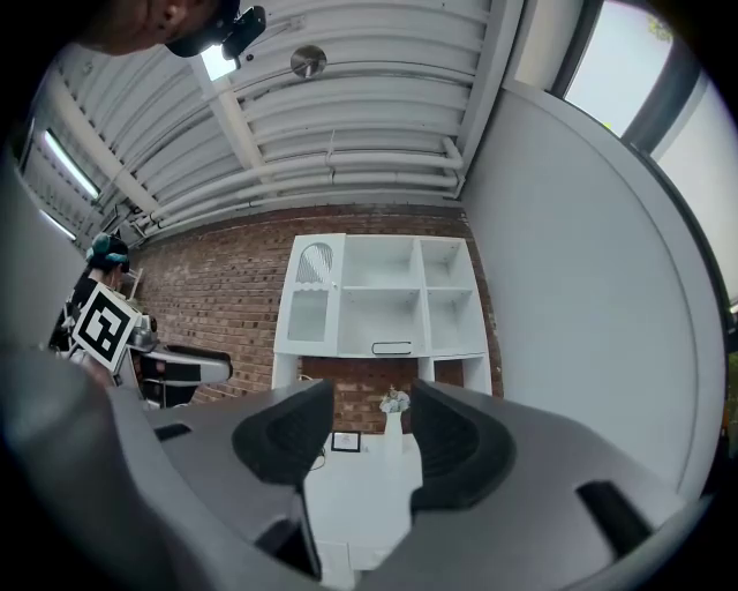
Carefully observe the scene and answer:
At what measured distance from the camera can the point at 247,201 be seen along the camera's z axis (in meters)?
1.36

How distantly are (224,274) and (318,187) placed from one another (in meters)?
1.12

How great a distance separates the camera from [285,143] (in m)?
1.21

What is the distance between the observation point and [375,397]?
94.2 centimetres

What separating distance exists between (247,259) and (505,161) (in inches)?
83.48

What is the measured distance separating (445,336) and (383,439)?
27.17 inches

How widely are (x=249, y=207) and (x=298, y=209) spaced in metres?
0.49

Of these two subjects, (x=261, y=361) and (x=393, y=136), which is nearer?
(x=261, y=361)

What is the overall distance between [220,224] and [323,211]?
1.22m

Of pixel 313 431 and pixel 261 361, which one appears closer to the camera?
pixel 313 431

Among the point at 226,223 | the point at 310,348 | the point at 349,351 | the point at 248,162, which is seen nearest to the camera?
the point at 310,348

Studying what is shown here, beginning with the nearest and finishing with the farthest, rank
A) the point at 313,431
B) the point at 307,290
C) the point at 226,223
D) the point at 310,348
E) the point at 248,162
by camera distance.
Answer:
the point at 313,431, the point at 310,348, the point at 307,290, the point at 248,162, the point at 226,223

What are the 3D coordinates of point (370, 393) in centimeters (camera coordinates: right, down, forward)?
(-0.9, 57.6, 95.2)

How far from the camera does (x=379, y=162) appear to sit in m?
1.09

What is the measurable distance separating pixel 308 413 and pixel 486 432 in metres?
0.07

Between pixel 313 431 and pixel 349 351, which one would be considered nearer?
pixel 313 431

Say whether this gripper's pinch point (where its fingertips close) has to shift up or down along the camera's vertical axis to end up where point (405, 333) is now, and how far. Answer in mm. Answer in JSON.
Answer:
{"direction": "down", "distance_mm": 170}

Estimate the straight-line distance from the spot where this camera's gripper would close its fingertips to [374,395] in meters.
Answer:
1.00

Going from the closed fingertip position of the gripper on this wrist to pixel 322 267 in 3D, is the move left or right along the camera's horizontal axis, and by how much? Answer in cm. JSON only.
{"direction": "left", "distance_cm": 25.3}

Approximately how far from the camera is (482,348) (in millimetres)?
744

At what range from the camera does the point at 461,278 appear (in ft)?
3.18

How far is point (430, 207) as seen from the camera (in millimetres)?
1502

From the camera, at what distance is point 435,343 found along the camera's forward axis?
996 mm

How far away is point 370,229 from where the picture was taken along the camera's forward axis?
1394 mm

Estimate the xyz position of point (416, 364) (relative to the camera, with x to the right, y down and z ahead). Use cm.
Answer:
(27.3, 42.1, 101.1)

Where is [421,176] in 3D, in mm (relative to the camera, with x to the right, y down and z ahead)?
(387, -941, 1188)

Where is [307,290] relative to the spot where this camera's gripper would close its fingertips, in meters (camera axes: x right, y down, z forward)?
(-0.313, -0.079, 0.722)
